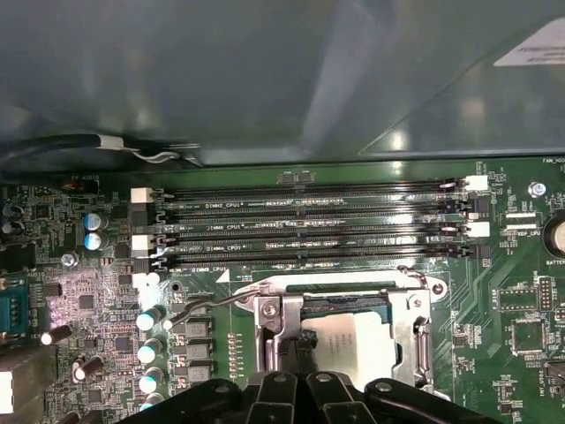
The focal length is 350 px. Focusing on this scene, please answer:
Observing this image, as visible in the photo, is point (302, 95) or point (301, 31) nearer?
point (301, 31)

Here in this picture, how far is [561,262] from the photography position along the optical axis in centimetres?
17.3

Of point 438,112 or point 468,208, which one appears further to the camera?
point 468,208

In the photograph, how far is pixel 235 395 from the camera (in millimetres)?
96

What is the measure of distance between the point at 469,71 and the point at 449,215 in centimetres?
10.5

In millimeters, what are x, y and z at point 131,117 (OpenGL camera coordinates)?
(-45, 30, -105)

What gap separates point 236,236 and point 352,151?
0.067m

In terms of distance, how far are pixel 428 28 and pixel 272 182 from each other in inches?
4.60

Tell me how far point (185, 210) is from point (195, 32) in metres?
0.115

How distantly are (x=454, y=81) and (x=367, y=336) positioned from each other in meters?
0.121

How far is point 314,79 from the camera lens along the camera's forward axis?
79 millimetres

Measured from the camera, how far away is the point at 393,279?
0.552 feet

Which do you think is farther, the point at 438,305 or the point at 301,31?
the point at 438,305

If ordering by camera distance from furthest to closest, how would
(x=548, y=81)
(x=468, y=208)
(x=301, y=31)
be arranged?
(x=468, y=208) → (x=548, y=81) → (x=301, y=31)

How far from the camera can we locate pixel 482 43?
2.42 inches

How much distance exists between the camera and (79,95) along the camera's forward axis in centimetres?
8.6

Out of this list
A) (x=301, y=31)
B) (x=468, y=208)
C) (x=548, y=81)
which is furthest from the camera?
(x=468, y=208)

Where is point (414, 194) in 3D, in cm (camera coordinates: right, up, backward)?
(6.4, 1.1, -16.9)

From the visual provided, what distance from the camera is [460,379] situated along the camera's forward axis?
6.75 inches

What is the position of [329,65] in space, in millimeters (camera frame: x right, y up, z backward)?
(10, 31, -73)

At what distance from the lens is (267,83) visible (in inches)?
3.23

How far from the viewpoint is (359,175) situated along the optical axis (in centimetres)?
16.9

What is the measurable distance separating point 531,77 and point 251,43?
6.3 centimetres
